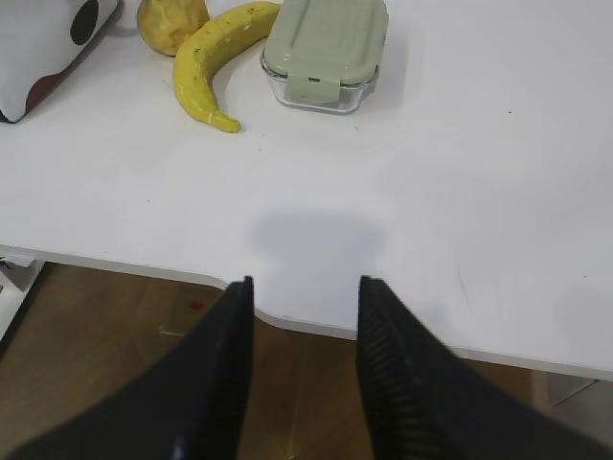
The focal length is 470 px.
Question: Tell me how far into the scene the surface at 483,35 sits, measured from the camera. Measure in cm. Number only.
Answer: 53.7

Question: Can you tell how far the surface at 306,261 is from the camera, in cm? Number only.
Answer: 35.8

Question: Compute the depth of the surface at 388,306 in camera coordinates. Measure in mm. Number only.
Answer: 101

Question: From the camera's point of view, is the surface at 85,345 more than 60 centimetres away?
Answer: Yes

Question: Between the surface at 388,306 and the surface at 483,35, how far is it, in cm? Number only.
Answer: 52.1

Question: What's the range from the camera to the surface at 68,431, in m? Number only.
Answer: 0.061

